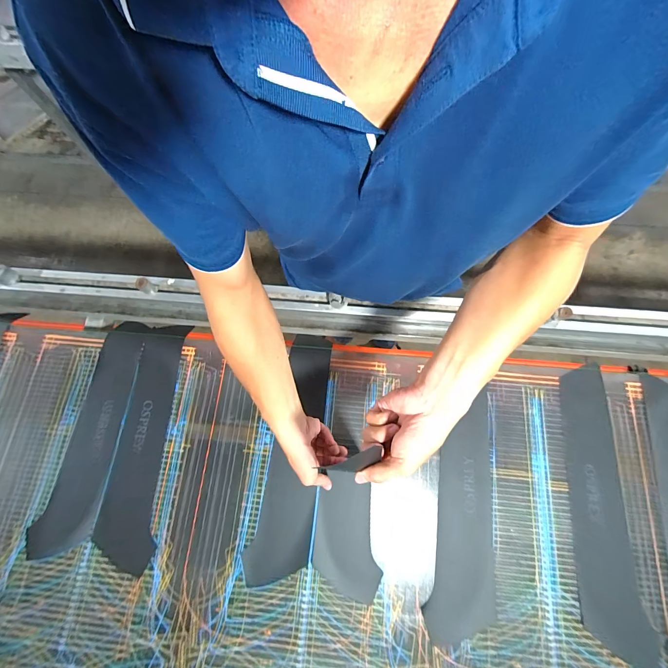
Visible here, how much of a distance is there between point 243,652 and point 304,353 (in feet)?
1.686

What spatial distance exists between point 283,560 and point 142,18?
67.3 cm

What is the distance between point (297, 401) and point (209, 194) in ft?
1.102

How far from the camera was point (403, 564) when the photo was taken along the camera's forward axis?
0.550m

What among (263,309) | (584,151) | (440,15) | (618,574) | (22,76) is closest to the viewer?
(440,15)

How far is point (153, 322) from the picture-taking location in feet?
2.225

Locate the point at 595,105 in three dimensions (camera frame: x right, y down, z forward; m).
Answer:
(0.156, -0.136, 0.190)

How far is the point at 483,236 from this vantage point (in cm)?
30.9

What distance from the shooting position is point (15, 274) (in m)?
0.669

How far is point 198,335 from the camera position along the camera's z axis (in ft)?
2.190

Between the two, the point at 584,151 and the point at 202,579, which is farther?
the point at 202,579

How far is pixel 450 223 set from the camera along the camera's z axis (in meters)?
0.291

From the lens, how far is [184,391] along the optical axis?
63.7cm

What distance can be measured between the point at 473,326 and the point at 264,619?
23.01 inches

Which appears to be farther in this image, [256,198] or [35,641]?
[35,641]

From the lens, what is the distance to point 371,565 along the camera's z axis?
548 millimetres

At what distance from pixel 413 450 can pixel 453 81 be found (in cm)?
31.2

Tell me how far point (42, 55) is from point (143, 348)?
568 millimetres

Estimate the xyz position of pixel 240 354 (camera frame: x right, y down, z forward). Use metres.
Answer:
(-0.127, 0.027, 0.432)

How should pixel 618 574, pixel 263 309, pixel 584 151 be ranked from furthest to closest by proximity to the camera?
pixel 618 574, pixel 263 309, pixel 584 151

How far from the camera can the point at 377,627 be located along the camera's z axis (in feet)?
1.712

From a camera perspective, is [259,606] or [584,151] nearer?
[584,151]

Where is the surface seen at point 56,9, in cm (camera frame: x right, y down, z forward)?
(-13.4, -15.7, 15.3)
